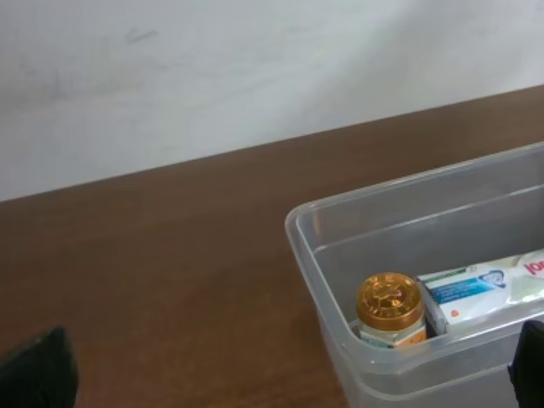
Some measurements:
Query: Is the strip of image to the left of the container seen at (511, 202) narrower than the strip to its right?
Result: No
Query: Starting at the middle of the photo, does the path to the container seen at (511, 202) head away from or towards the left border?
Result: Away from
